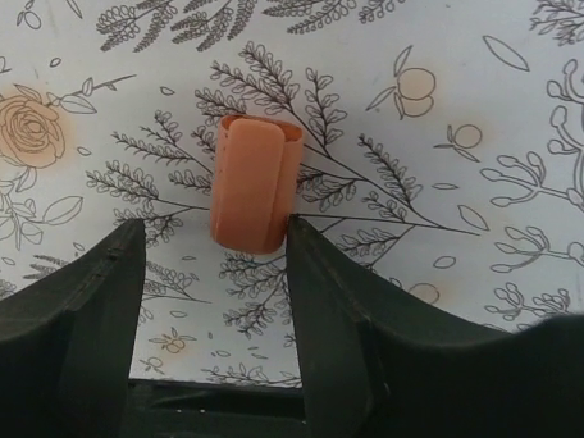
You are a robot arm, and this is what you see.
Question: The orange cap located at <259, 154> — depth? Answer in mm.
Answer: 133 mm

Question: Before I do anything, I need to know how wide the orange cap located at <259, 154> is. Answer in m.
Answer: 0.023 m

